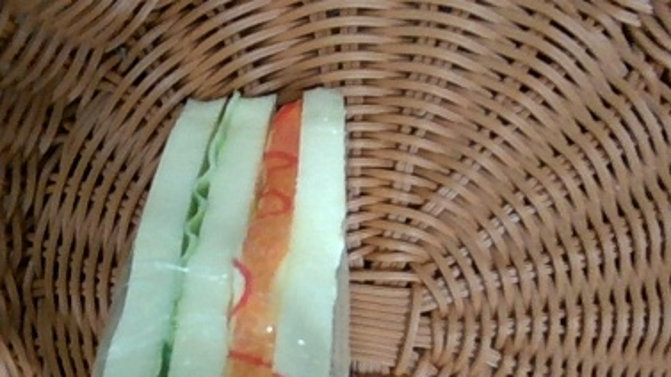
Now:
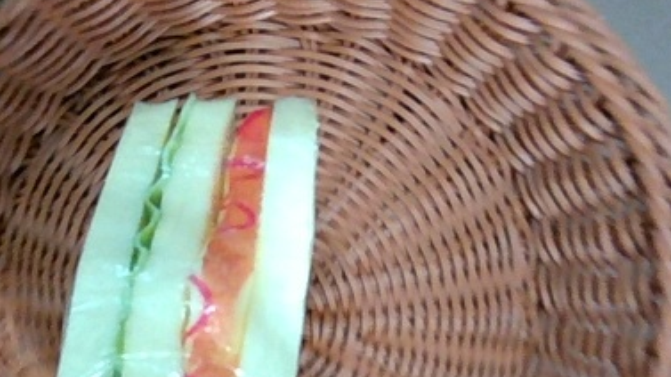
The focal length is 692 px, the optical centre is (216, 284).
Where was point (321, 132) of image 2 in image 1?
[442, 85]
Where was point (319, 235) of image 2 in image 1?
[438, 216]
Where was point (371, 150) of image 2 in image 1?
[509, 102]
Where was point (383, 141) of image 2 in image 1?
[525, 90]
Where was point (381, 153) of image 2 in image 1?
[523, 106]
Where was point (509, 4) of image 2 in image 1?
out of view
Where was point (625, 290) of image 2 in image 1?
out of view
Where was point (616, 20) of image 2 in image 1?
out of view
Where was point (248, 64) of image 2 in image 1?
out of view
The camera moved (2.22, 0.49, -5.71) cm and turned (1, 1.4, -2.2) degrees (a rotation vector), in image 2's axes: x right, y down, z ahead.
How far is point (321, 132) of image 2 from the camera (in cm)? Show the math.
In image 1: (442, 85)
Lens distortion: small
Corrected for the turn = (442, 85) rotated by (-1, -1.4, 2.2) degrees = (430, 108)
Parallax in x = 430 - 321 = 109 px
Pixels from centre = 430 - 216 = 214 px
Depth = (focal length × move right - pixels from centre × move ahead) / parallax = (692 × 2.22 - 214 × (-5.71)) / 109 = (1536.24 - (-1221.94)) / 109 = 2758.18 / 109 = 25.3 cm
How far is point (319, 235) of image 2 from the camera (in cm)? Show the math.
In image 1: (438, 216)
Lens distortion: small
Corrected for the turn = (438, 216) rotated by (-1, -1.4, 2.2) degrees = (421, 237)
Parallax in x = 421 - 319 = 102 px
Pixels from centre = 421 - 216 = 205 px
Depth = (focal length × move right - pixels from centre × move ahead) / parallax = (692 × 2.22 - 205 × (-5.71)) / 102 = (1536.24 - (-1170.55)) / 102 = 2706.79 / 102 = 26.5 cm
